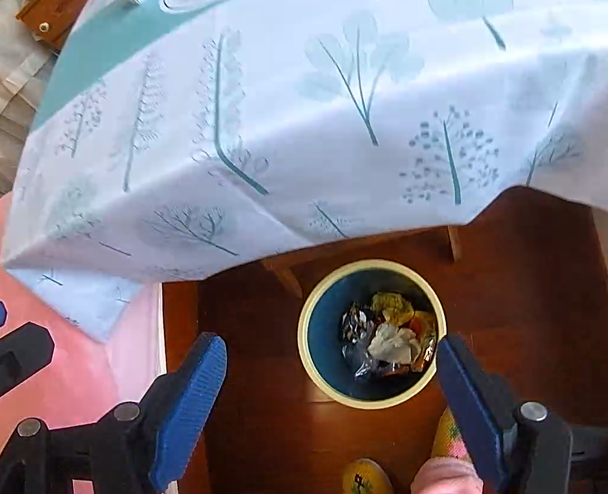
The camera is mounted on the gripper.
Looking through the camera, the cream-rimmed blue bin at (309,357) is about 61.1 centimetres away.
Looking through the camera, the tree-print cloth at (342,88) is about 19.8 centimetres away.
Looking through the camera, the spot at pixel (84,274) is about 37.4 centimetres away.
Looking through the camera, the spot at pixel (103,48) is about 37.6 centimetres away.
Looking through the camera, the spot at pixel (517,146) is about 23.1 centimetres away.
